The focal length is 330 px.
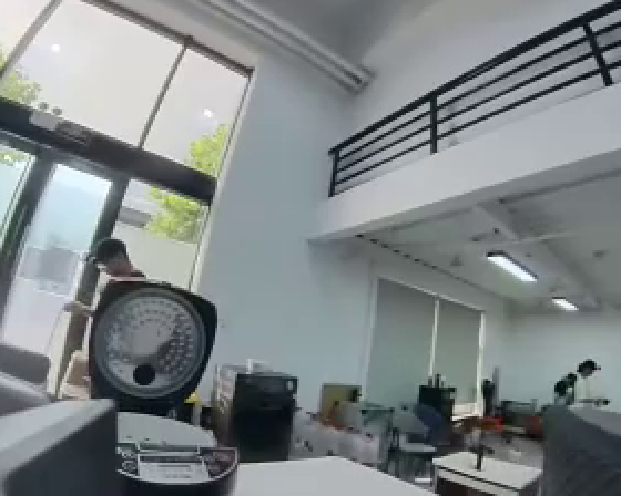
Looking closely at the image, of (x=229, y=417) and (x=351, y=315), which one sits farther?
(x=351, y=315)

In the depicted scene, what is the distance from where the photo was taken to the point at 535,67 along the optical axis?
217.1 centimetres

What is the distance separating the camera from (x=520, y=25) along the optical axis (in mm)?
2339

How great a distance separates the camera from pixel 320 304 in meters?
3.885

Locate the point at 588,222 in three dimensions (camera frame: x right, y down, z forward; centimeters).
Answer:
(268.2, -25.1, 266.2)

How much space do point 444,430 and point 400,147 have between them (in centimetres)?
351.6

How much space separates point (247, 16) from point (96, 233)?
2950mm

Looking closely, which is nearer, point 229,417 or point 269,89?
point 229,417

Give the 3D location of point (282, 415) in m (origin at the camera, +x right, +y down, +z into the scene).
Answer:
(-0.234, 1.390, 2.603)

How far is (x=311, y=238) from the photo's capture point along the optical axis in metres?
3.865

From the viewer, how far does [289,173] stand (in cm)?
390.3

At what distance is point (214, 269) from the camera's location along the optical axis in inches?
128.63

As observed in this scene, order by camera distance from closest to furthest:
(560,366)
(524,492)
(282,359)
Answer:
(524,492), (282,359), (560,366)

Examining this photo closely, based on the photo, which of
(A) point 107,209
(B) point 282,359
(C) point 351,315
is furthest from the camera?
(C) point 351,315

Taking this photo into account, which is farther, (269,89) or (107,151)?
(269,89)

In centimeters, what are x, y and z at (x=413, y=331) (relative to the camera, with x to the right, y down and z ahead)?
(154.7, 125.3, 481.8)

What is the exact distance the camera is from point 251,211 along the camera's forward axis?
357.7cm

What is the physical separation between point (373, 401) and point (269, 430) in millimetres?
2101

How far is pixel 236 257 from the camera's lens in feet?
11.175

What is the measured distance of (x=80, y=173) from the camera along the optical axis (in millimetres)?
2886

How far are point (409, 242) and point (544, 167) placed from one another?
2436 mm

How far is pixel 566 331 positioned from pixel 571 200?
410.0 centimetres

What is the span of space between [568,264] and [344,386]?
3.349m
